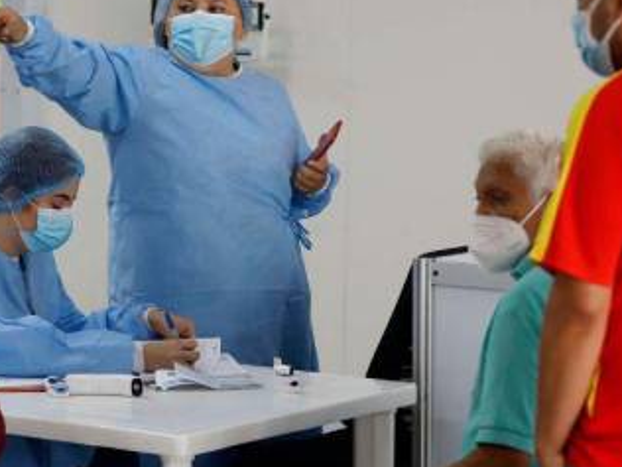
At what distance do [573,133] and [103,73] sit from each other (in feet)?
6.29

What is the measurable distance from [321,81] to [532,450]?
322 centimetres

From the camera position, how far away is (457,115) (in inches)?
217

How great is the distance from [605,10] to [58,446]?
1626mm

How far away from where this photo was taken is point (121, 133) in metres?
3.95

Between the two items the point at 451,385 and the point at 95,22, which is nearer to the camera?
the point at 451,385

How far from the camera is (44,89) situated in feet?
12.6

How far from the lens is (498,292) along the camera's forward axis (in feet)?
10.5

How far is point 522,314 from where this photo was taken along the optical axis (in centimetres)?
256

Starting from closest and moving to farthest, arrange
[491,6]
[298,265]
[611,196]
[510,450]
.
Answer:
[611,196]
[510,450]
[298,265]
[491,6]

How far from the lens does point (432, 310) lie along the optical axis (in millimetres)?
3268

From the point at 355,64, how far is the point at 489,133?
1.60 ft

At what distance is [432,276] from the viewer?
3.26m

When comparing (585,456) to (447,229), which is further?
(447,229)

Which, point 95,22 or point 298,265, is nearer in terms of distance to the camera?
point 298,265

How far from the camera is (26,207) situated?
3480mm

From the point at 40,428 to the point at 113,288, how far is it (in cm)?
116

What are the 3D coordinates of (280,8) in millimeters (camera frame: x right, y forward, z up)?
(-91, 5774, 667)

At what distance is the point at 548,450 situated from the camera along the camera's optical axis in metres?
2.15

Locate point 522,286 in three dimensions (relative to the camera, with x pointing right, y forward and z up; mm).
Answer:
(281, 2571, -71)

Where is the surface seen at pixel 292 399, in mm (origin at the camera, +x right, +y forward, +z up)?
(-30, 3145, -270)

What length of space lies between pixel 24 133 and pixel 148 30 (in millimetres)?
2485

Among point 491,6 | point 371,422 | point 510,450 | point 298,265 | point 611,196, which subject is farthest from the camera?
point 491,6
